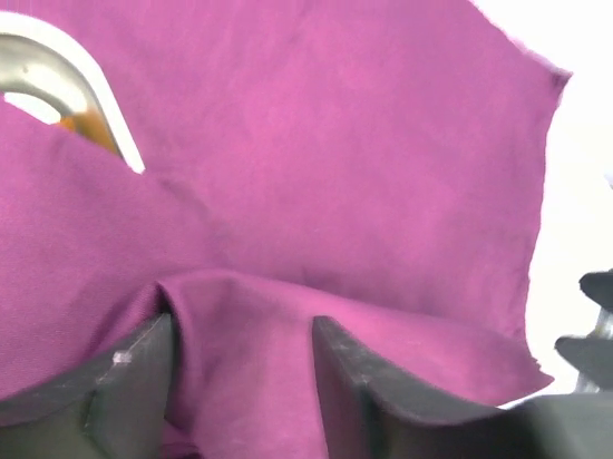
### Quick sanity check: is the purple cloth at pixel (341, 150) closer than 0.1 m to the end effector tips? (Y/N)
N

